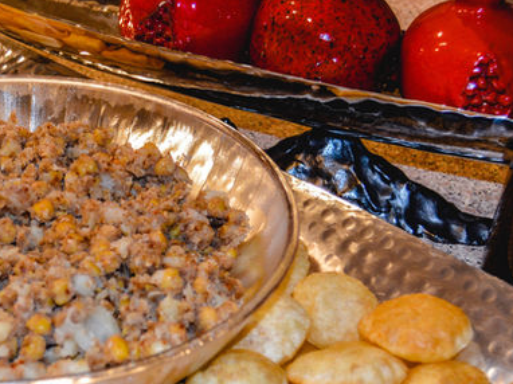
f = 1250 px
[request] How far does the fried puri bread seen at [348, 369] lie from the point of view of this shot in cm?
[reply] 52.2
